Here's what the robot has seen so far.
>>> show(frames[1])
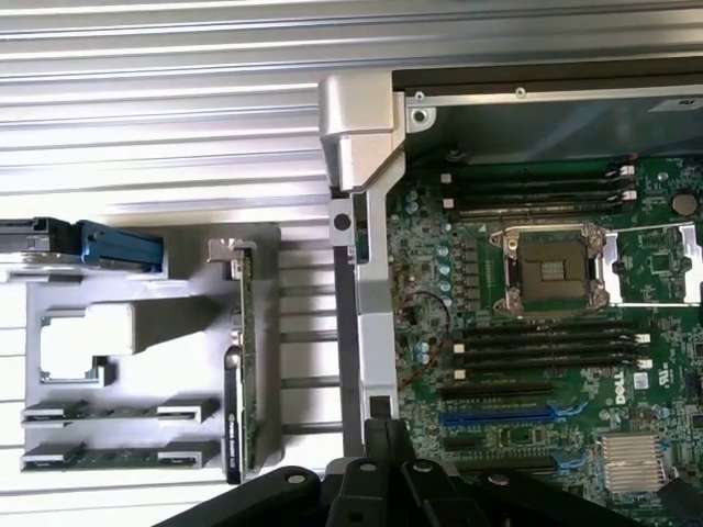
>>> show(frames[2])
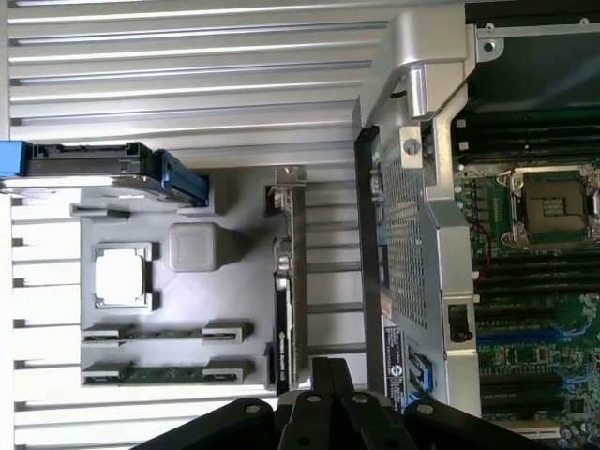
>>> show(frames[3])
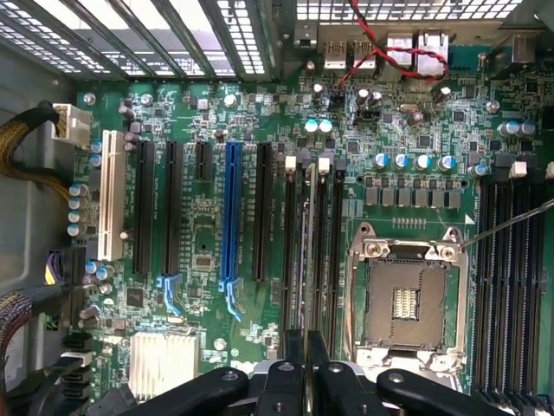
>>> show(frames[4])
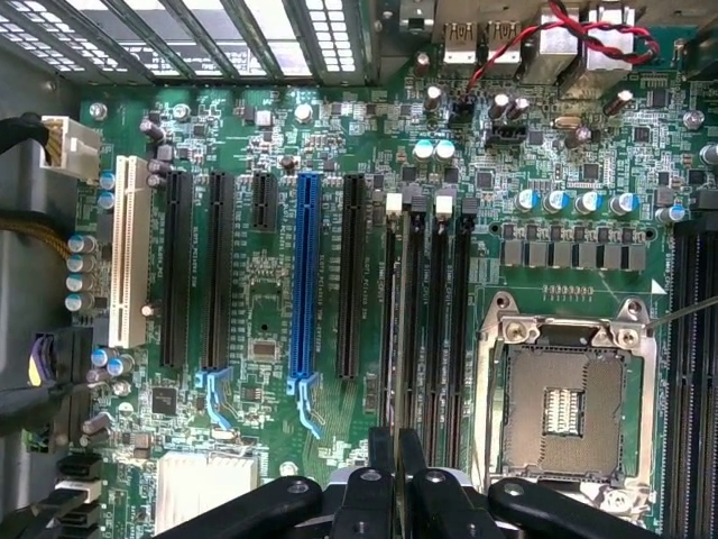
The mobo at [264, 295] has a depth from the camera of 20.6 cm.
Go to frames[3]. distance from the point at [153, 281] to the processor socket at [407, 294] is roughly 17.1 cm
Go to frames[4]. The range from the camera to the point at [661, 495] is 19.1 cm.
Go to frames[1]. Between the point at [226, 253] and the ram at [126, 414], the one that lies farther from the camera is the ram at [126, 414].
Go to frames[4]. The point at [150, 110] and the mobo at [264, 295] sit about 10.4 cm from each other.
